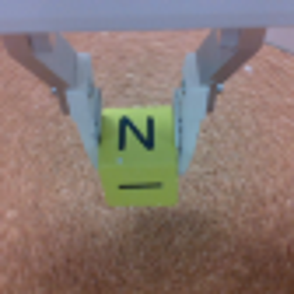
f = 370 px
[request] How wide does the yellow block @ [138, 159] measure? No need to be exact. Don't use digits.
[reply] thirty-five millimetres
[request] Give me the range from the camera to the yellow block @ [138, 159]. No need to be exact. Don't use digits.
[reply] one hundred sixty-three millimetres
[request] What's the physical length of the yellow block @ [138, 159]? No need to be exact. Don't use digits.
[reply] forty-nine millimetres
